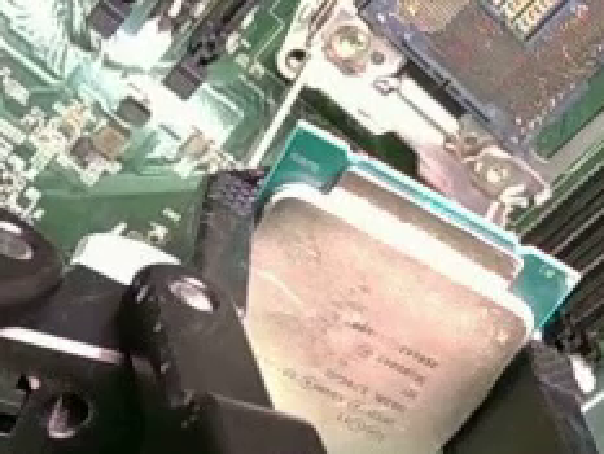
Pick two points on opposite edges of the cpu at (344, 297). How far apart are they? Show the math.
Actual span ≈ 4.3 cm
Opposite edges: (253, 229), (481, 400)
Span in the image = sqrt((481 - 253)^2 + (400 - 229)^2) = 285 px
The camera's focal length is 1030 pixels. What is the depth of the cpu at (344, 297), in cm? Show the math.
Depth = focal length * actual span / span in the image = 1030 * 4.3 / 285 = 15.5 cm
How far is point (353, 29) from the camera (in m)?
0.22
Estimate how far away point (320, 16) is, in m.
0.22
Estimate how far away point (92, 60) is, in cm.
23.5
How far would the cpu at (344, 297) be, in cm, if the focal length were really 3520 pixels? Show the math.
Depth = focal length * actual span / span in the image = 3520 * 4.3 / 285 = 53.1 cm
